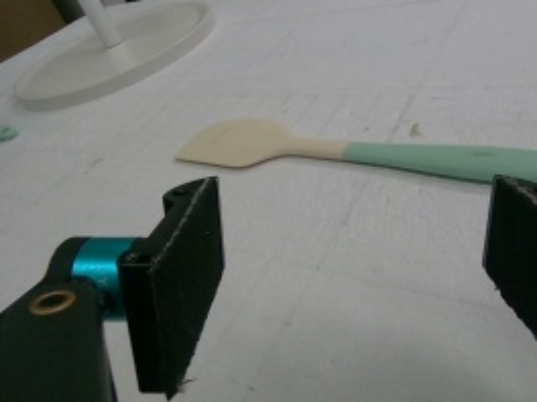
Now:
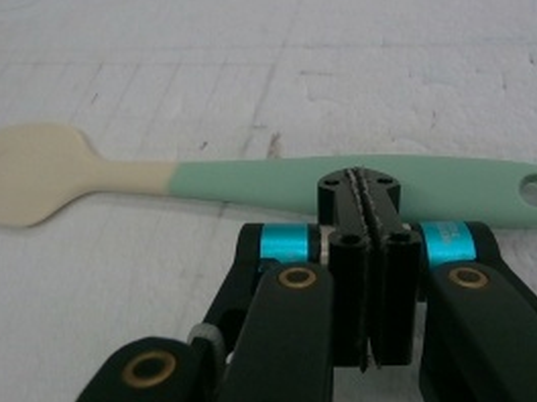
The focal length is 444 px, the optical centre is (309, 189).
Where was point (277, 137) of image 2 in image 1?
[417, 124]
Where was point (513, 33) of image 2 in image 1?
out of view
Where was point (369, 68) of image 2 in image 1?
[476, 96]
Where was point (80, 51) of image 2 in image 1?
[274, 90]
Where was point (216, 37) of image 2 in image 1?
[372, 83]
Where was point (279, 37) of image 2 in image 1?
[416, 83]
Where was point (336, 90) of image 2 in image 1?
[455, 105]
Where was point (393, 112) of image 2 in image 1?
[492, 114]
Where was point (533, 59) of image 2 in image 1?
out of view
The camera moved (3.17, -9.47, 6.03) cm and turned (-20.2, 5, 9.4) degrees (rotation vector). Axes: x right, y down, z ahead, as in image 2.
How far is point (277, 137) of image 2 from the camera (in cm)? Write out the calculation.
Match in image 1: (417, 124)
Lens distortion: small
Corrected for the turn = (417, 124) rotated by (20.2, -5, -9.4) degrees = (361, -65)
Parallax in y = -65 - 137 = -202 px
Pixels from centre = -65 - 189 = -254 px
Depth = (focal length × move down - pixels from centre × move ahead) / parallax = (444 × (-9.47) - (-254) × 6.03) / (-202) = (-4204.68 - (-1531.62)) / (-202) = -2673.06 / (-202) = 13.2 cm
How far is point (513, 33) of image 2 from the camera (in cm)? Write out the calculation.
Match in image 1: out of view, so can't triangulate
Depth by eye ≈ 12.3 cm
